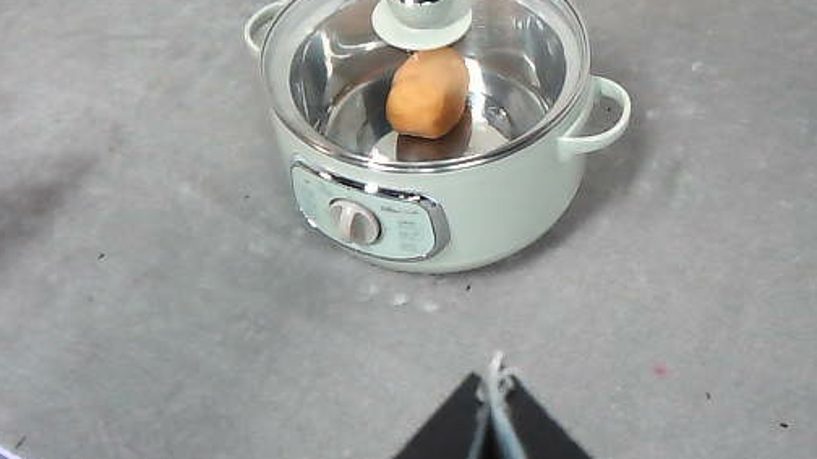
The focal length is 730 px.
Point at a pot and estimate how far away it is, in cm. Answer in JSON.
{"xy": [501, 211], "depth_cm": 51.4}
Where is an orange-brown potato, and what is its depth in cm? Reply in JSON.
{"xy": [428, 91], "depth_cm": 56.1}
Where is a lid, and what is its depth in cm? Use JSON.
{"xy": [501, 15], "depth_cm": 58.1}
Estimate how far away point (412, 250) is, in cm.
52.5
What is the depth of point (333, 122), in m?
0.611
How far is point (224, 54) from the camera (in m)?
0.730
